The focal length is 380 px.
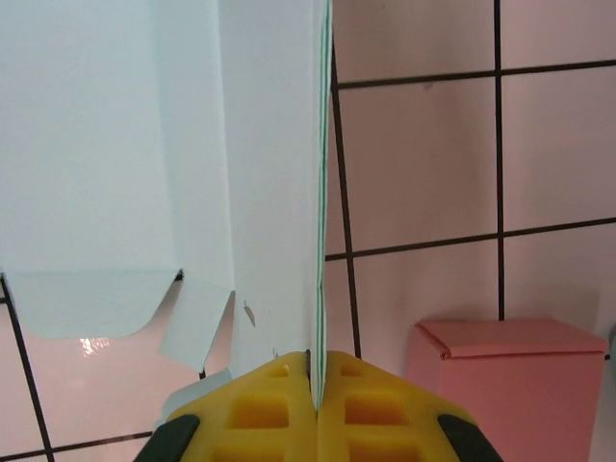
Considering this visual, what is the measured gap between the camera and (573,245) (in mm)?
251

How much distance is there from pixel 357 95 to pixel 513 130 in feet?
0.330

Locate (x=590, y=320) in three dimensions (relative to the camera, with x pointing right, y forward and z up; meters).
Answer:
(0.197, 0.263, -0.059)

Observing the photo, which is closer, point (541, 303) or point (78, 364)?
point (78, 364)

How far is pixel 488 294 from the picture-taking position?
0.251 meters

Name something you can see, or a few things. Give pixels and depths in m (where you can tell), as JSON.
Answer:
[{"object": "small pink box", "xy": [510, 371], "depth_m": 0.213}, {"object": "pale blue paper box", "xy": [260, 173]}]

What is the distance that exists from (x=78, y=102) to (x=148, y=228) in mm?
76

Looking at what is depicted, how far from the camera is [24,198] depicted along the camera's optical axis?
0.681 ft

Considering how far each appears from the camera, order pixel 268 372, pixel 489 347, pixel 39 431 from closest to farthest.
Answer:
pixel 268 372 → pixel 489 347 → pixel 39 431

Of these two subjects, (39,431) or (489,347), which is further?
(39,431)

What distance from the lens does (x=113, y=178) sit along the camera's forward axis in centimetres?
21.1

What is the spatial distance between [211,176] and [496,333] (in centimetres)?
19.2

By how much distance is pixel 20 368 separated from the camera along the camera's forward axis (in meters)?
0.223

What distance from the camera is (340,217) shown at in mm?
231

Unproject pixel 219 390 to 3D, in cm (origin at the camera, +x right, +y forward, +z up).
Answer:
(-1.7, 7.2, -2.9)

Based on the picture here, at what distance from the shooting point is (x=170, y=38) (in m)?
0.201

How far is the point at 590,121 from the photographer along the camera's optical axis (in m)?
0.238

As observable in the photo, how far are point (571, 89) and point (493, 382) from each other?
0.184 meters
